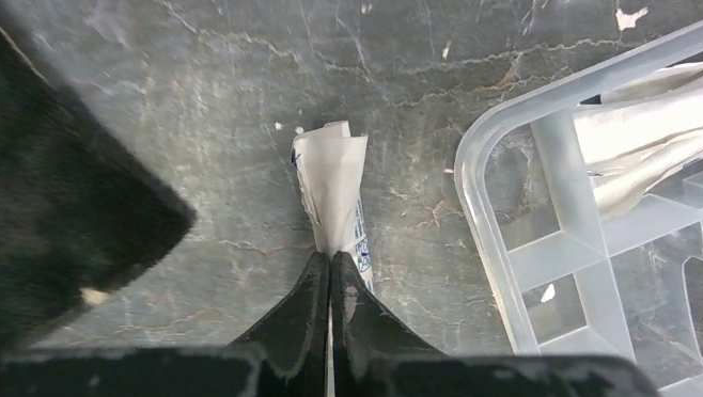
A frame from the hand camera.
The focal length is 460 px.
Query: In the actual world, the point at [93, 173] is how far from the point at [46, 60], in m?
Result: ~0.039 meters
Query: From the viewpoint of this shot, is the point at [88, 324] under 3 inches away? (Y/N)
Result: N
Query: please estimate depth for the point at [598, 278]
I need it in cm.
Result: ~18.4 centimeters
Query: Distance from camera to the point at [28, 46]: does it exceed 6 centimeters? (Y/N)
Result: Y
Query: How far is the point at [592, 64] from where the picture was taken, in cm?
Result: ~16.2 centimeters
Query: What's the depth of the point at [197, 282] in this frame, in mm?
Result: ~168 millimeters
